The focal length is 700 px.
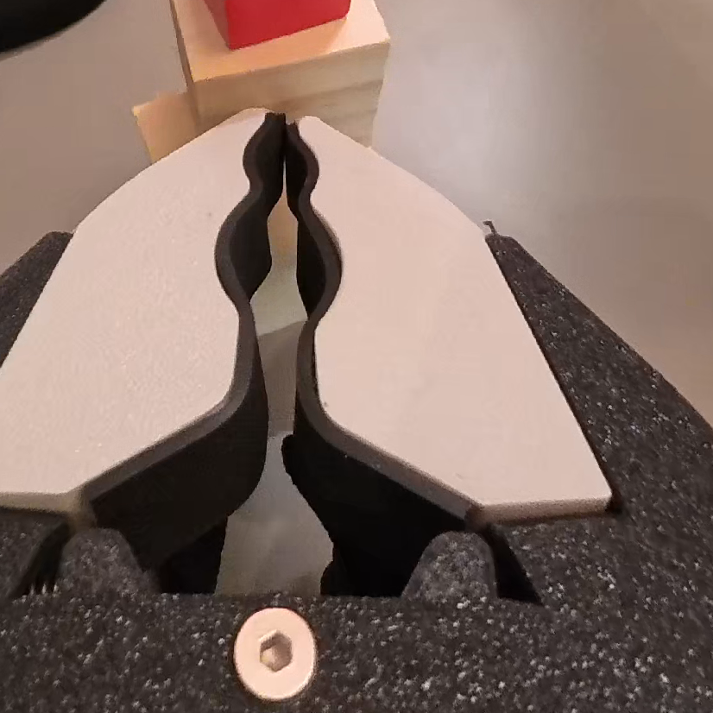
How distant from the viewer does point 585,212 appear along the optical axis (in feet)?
0.715

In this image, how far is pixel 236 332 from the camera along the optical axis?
0.081 meters

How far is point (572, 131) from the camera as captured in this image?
0.742 ft

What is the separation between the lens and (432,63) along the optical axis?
229mm

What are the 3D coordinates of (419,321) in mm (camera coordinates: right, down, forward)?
(7, -5, 85)

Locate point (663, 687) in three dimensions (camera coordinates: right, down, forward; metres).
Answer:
(0.020, 0.021, 0.058)

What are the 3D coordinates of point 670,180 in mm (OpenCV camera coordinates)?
(98, -57, 224)

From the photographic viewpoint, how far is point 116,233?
91mm

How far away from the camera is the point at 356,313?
0.278 ft

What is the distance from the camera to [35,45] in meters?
0.216

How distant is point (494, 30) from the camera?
9.26 inches

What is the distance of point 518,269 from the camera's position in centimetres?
9.3
